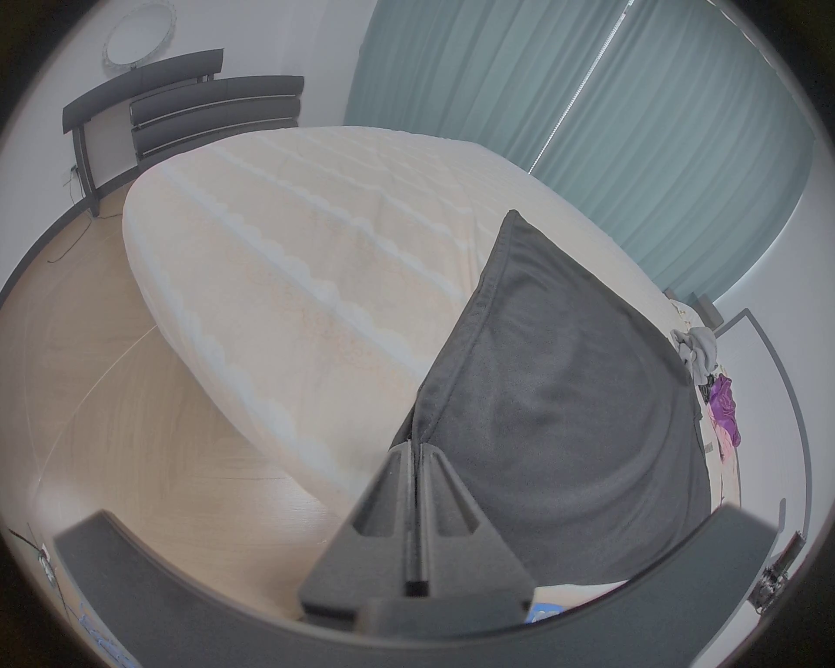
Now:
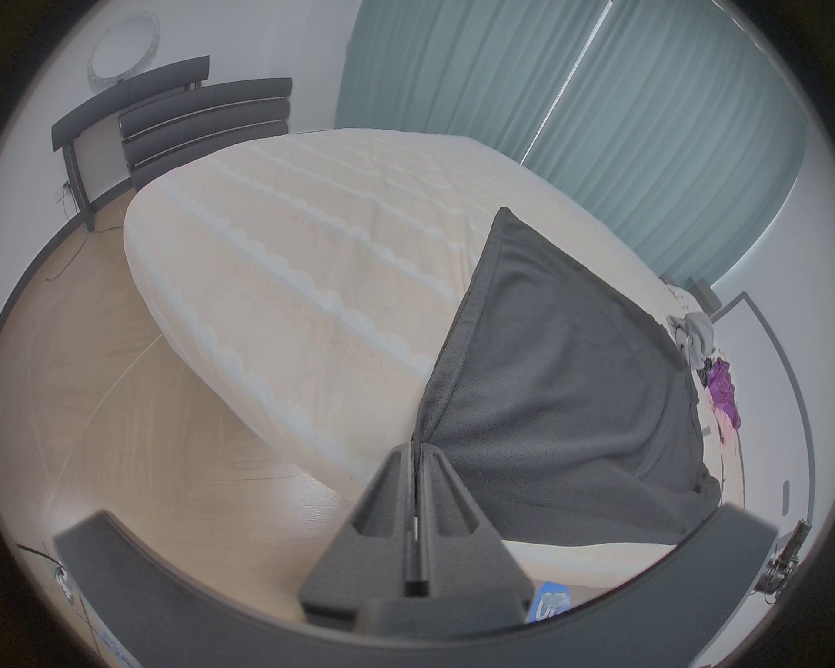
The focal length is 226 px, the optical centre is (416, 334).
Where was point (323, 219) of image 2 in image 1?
[325, 208]
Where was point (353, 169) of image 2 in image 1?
[360, 163]
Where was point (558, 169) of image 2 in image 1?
[565, 180]
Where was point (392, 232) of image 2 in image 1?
[397, 226]
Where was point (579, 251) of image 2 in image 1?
[587, 260]
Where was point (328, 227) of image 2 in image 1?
[330, 216]
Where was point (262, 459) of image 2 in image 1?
[251, 458]
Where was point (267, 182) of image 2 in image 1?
[271, 170]
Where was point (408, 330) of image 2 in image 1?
[409, 327]
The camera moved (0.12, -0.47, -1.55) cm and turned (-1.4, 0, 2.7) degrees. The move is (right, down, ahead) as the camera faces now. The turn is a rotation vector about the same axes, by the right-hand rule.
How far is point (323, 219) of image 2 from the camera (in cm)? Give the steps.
Same point in image 1: (325, 208)
Lens distortion: too large to triangulate
Estimated depth ≈ 20.2 cm
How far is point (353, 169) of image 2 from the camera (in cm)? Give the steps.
Same point in image 1: (360, 163)
Lens distortion: too large to triangulate
Estimated depth ≈ 29.5 cm
